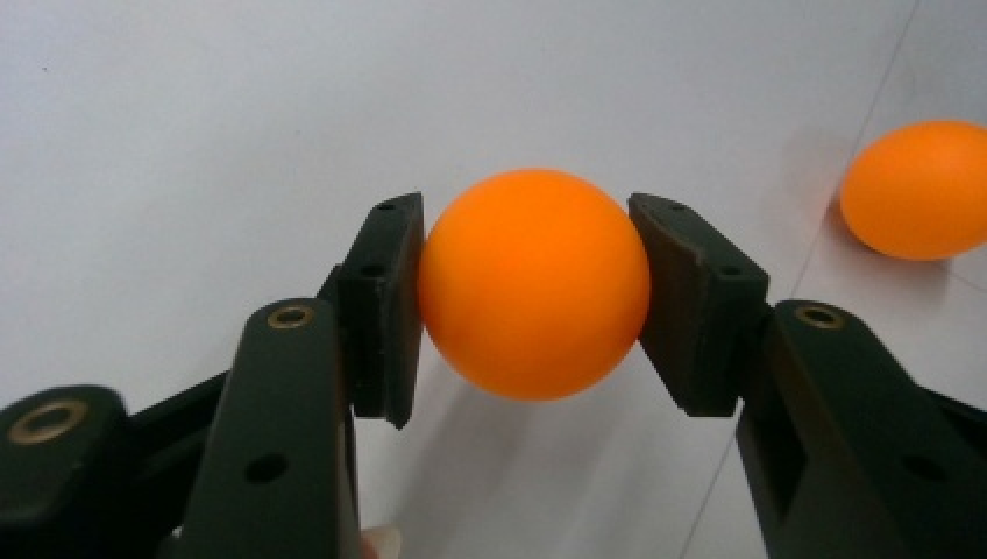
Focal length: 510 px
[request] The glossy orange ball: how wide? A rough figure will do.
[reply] Approximately 4 centimeters
